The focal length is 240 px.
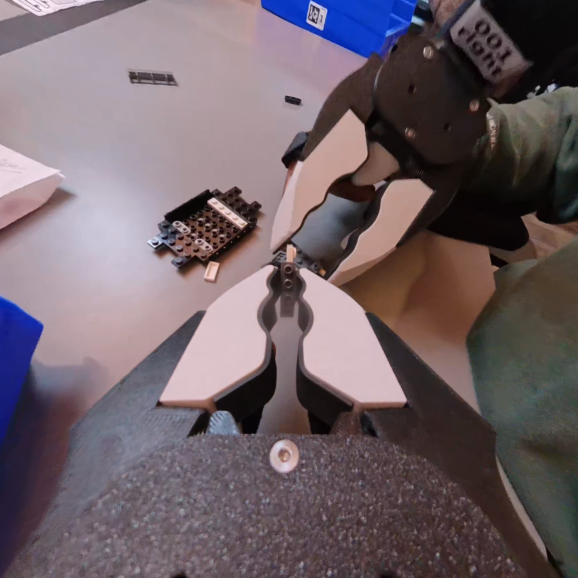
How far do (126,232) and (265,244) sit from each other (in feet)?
0.356

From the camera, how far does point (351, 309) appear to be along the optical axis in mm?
95

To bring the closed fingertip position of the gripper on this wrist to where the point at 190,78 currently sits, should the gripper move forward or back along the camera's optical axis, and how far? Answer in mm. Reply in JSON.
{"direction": "forward", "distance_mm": 163}

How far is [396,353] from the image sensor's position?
0.077m

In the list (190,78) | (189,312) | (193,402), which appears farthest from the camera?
(190,78)

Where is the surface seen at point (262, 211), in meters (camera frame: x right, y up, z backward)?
(-0.025, 0.074, -0.232)

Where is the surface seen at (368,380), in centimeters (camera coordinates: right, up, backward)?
(2.3, -2.6, -6.9)

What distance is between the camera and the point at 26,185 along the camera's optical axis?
168mm

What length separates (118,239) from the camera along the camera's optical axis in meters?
0.183

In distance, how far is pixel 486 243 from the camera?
28.8 cm

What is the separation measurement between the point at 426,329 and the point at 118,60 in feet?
1.475

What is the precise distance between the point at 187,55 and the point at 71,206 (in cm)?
29.6

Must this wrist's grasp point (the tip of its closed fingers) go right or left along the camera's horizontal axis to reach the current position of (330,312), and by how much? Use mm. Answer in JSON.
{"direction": "right", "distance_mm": 17}

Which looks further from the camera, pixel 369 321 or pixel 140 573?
pixel 369 321

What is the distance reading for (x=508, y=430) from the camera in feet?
0.554

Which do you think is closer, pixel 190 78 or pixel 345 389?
pixel 345 389

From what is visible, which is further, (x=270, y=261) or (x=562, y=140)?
(x=562, y=140)

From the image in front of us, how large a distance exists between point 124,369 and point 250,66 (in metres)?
0.438

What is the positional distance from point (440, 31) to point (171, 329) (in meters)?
0.240

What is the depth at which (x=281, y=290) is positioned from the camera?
134 millimetres

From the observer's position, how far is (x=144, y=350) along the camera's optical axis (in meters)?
0.153

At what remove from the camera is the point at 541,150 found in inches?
9.82

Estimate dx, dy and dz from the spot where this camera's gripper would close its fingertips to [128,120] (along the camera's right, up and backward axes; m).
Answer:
(-0.161, 0.161, -0.101)

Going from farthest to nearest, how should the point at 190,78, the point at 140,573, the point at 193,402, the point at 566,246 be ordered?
1. the point at 190,78
2. the point at 566,246
3. the point at 193,402
4. the point at 140,573

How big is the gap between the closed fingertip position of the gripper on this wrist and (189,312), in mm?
78

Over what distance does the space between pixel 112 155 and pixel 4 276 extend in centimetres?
13.2

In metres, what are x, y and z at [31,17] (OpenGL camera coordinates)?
(-0.300, 0.317, -0.283)
